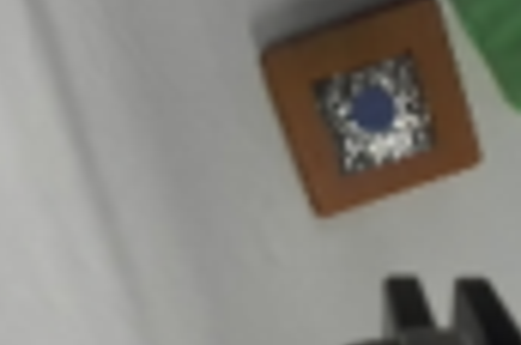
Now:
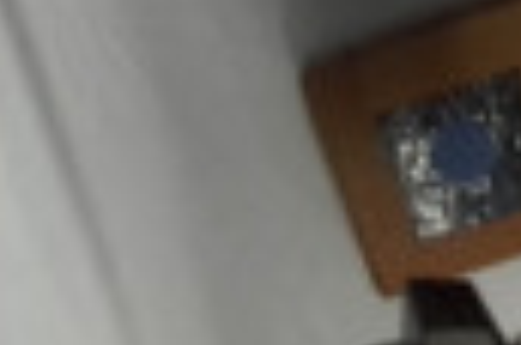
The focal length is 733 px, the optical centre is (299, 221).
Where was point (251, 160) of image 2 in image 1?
[223, 118]
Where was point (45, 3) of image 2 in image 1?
out of view
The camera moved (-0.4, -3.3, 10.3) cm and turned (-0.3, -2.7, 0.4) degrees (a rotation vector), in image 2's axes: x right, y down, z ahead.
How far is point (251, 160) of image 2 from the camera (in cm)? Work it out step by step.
Match in image 1: (223, 118)
Lens distortion: small
Corrected for the turn = (223, 118) rotated by (0.3, 2.7, -0.4) degrees = (257, 115)
Parallax in y = 115 - 160 = -45 px
Pixels from centre = 115 - 221 = -106 px
Depth = (focal length × move down - pixels from centre × move ahead) / parallax = (733 × (-3.3) - (-106) × 10.3) / (-45) = (-2418.9 - (-1091.8)) / (-45) = -1327.1 / (-45) = 29.5 cm
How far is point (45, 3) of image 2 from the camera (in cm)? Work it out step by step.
Match in image 1: out of view, so can't triangulate
Depth by eye ≈ 27.7 cm
